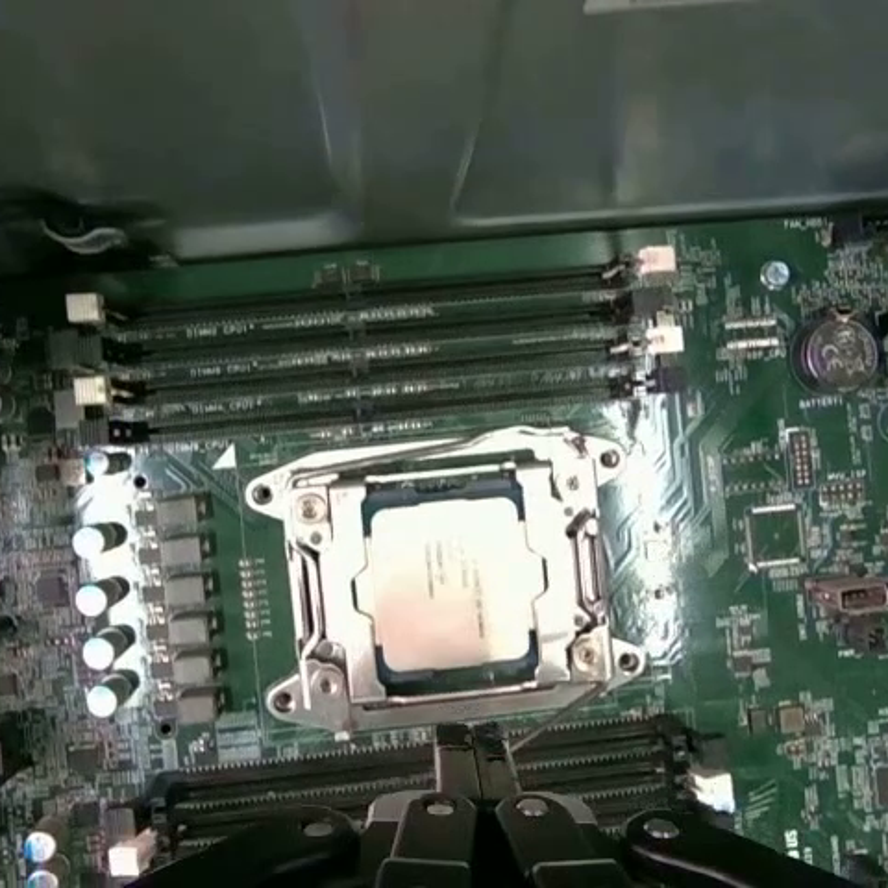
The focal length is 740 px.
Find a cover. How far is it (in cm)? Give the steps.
Pixel: (437, 467)
Edge pixels: (293, 598), (602, 561)
Span in the image = √((602 - 293)² + (598 - 561)²) = 311 px
True span ≈ 8.2 cm
Depth = focal length × true span / span in the image = 740 × 8.2 / 311 = 19.5 cm
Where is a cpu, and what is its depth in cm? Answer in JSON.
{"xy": [448, 587], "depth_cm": 19.1}
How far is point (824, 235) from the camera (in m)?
0.204
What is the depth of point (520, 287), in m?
0.197
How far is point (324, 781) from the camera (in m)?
0.194
